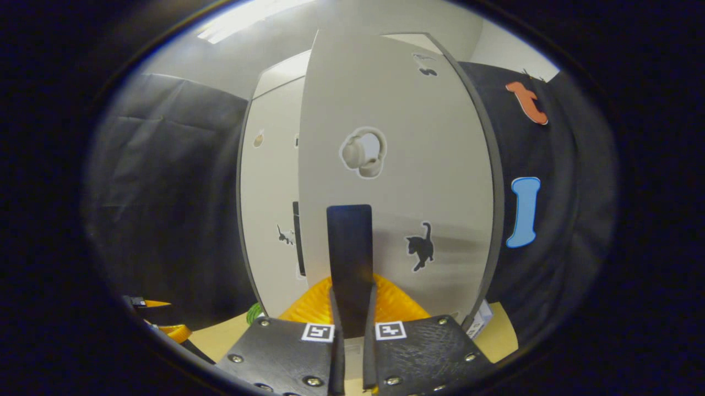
Measured from the camera, the black cat at (421, 246) is 0.159 m away.
A string stretched from the black cat at (421, 246) to the surface at (202, 222) would measure 0.858 m.
Of the two, the surface at (442, 323) and the surface at (481, 228), the one nearest the camera is the surface at (442, 323).
